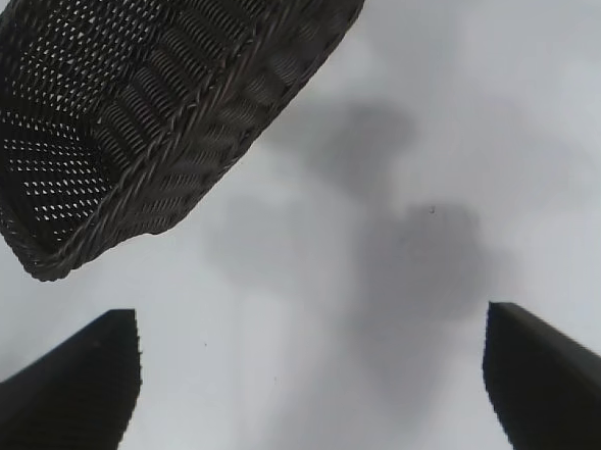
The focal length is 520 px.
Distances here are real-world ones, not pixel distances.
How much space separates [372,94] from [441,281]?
0.386 ft

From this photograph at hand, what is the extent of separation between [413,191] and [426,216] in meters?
0.016

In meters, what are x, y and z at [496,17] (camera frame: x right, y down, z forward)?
(0.107, -0.114, 0.286)

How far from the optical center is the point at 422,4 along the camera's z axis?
0.307 metres

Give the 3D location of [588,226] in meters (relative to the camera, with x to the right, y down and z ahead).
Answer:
(0.134, 0.000, 0.246)

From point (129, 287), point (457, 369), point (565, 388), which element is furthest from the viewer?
point (129, 287)

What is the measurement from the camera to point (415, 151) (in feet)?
0.961

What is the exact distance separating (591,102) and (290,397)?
220 mm

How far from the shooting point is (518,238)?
259 mm

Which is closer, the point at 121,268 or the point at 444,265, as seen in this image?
the point at 444,265

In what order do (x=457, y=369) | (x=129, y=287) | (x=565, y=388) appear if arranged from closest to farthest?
1. (x=565, y=388)
2. (x=457, y=369)
3. (x=129, y=287)

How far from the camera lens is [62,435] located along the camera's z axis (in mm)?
88

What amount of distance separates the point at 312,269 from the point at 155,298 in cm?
11.8

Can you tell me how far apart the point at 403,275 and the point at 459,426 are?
0.255ft

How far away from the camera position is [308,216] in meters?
0.316

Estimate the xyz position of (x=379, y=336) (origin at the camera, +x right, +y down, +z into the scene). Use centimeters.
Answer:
(4.2, 6.0, 28.3)

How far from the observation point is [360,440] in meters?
0.276

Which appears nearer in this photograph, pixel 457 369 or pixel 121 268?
pixel 457 369

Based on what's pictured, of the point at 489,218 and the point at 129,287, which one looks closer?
the point at 489,218

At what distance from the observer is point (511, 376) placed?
110 mm

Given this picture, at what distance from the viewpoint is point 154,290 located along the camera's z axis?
0.359 meters

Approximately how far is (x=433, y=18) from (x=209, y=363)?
0.809 feet

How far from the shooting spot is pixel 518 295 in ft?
0.838
